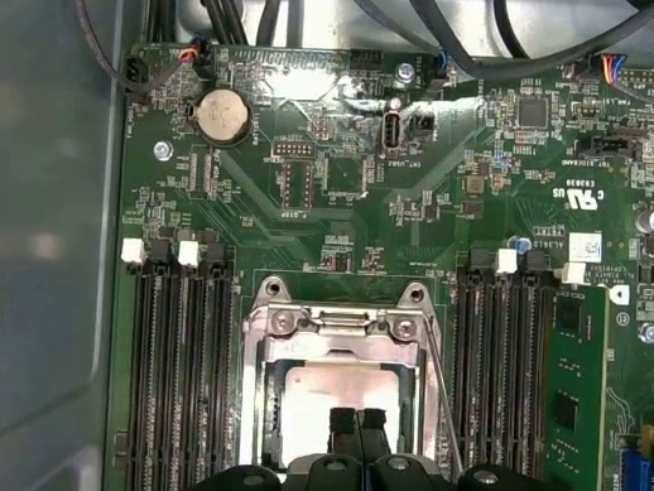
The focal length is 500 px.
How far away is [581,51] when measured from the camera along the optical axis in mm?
188

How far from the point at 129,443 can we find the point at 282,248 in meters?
0.10

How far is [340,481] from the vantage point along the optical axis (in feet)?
0.35

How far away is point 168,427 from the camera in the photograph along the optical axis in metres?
0.19

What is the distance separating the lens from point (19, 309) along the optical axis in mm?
142

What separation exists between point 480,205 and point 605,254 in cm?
5.3

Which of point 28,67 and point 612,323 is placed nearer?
point 28,67

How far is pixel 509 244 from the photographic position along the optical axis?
0.641 feet

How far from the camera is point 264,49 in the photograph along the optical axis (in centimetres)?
19.9

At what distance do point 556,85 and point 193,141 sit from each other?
0.15 m

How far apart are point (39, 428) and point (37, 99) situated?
10.0 centimetres

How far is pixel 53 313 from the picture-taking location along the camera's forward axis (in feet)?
0.53

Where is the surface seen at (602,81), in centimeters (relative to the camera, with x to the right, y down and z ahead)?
(11.1, -6.6, 19.8)

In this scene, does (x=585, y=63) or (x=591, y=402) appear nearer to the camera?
(x=591, y=402)

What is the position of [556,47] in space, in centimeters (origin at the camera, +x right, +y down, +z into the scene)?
(9.8, -8.5, 21.1)

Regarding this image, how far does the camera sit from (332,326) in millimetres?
190

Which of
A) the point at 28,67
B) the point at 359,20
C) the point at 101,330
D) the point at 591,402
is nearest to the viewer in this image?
the point at 28,67

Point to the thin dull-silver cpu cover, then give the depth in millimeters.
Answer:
[340,326], 190 millimeters
